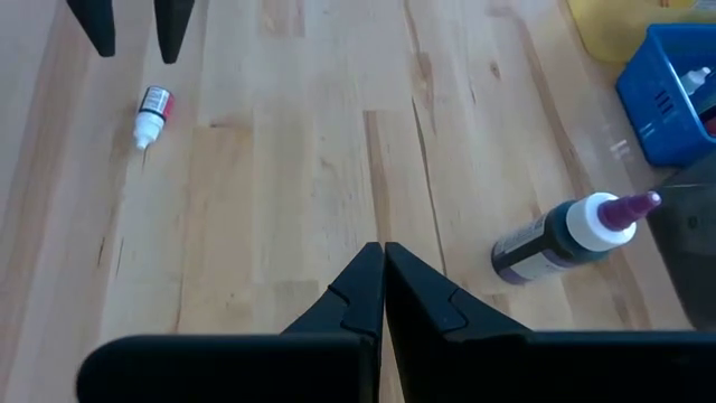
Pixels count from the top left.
Can you work out the 3D position of the small white-tipped vial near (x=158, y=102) relative to the camera? Please use x right, y down, z forward and give the numbers in inches. -5.7, -2.8, 10.5
Find the purple-capped bottle in the camera frame (x right, y down, z forward) and report its coordinates in inches. 4.4, 0.8, 7.4
